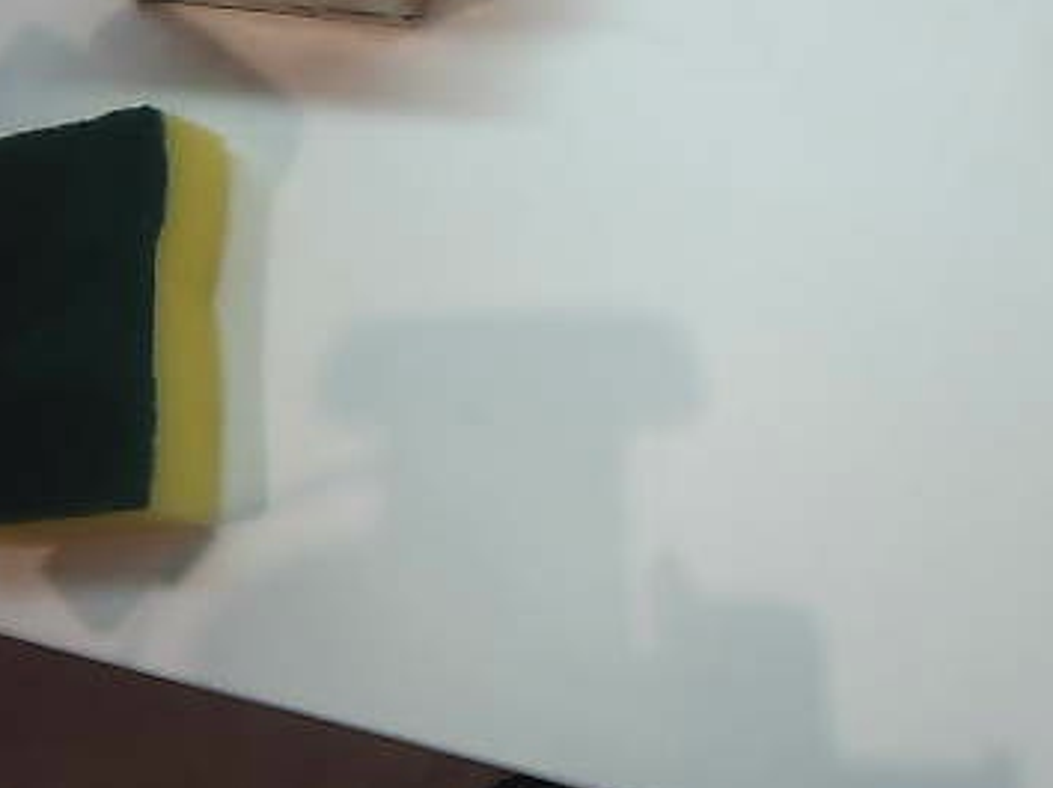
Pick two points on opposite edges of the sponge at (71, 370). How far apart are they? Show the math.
Actual size: about 10.4 cm
Endpoints: (67, 529), (79, 122)
Size in pixels = sqrt((79 - 67)^2 + (529 - 122)^2) = 407 px
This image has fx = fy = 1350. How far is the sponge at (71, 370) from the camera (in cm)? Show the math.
Distance from the camera = focal length * actual size / size in pixels = 1350 * 10.4 / 407 = 34.5 cm
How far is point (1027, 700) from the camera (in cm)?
27.0
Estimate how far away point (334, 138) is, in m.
0.36
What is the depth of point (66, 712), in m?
1.29
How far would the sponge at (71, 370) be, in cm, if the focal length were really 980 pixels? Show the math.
Distance from the camera = focal length * actual size / size in pixels = 980 * 10.4 / 407 = 25.0 cm
